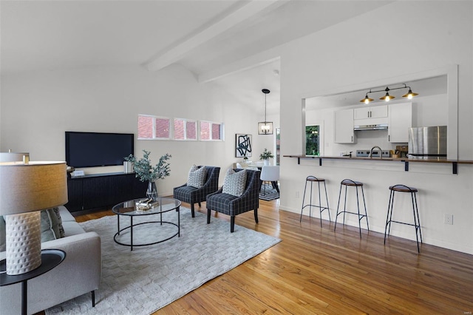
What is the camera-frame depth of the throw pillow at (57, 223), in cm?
212.6
